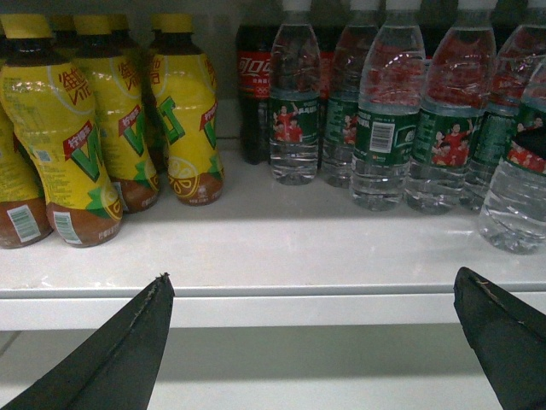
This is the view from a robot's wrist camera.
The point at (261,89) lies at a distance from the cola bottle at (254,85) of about 1 centimeter.
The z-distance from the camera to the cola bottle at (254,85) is 46 centimeters.
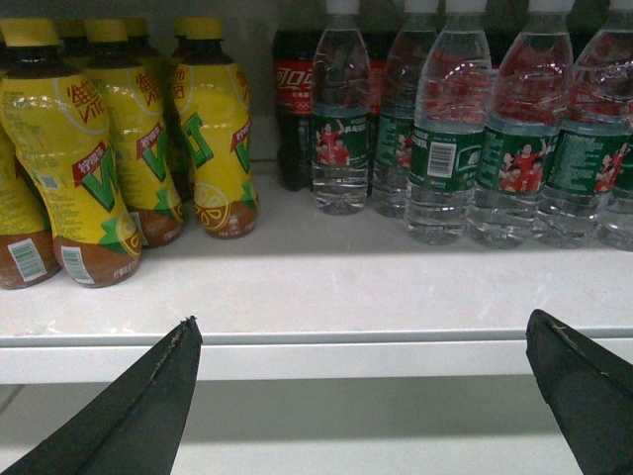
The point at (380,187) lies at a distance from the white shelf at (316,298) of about 18 centimeters.
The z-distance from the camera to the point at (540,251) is 40 centimeters.
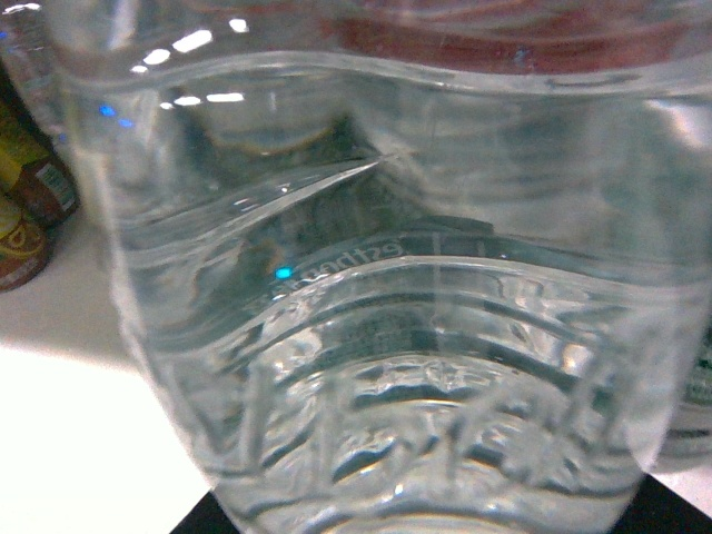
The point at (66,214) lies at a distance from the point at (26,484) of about 22 centimeters.
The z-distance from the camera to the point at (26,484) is 22 centimeters.
